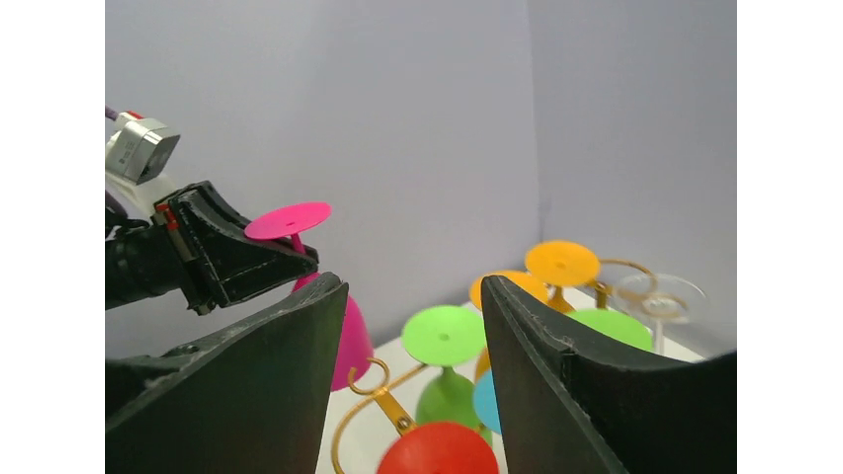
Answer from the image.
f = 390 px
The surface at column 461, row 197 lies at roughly 845 mm from the camera.
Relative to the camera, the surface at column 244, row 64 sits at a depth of 568 mm.
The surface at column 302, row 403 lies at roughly 98 mm from the camera.
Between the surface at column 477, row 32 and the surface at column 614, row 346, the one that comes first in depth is the surface at column 614, row 346.
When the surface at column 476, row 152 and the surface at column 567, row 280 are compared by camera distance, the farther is the surface at column 476, row 152.
